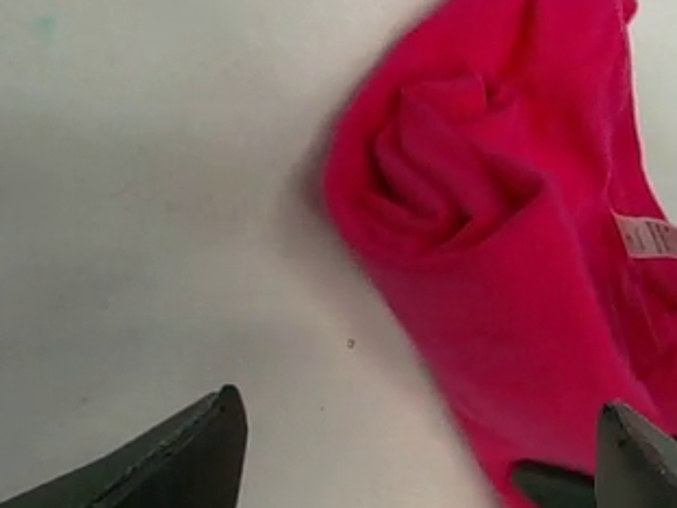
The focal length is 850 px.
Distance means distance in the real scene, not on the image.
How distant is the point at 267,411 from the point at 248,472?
0.065 ft

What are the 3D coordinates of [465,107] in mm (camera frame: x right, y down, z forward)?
(40, -45, 263)

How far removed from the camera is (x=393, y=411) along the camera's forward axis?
0.299m

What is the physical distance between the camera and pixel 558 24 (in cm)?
28.2

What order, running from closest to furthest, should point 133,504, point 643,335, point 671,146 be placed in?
1. point 133,504
2. point 643,335
3. point 671,146

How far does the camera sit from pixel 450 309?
0.257 metres

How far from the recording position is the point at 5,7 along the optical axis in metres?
0.206

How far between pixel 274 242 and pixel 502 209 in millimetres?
68

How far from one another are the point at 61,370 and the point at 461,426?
150mm

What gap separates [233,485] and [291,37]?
0.480ft

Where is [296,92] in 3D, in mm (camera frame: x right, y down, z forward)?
(-11, -46, 253)

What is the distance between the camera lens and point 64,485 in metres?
0.104

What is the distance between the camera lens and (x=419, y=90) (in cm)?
25.9

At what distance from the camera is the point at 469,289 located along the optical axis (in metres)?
0.250

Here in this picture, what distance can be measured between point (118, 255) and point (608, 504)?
0.146 meters

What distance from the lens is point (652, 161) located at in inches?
14.55

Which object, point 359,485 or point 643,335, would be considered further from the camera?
point 643,335

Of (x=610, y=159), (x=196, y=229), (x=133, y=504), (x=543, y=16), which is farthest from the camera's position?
(x=610, y=159)

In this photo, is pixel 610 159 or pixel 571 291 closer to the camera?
pixel 571 291

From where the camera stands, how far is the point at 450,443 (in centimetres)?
32.0

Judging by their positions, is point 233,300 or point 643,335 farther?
point 643,335

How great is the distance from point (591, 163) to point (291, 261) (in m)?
0.117

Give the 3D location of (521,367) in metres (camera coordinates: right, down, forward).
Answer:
(0.058, 0.036, 0.262)
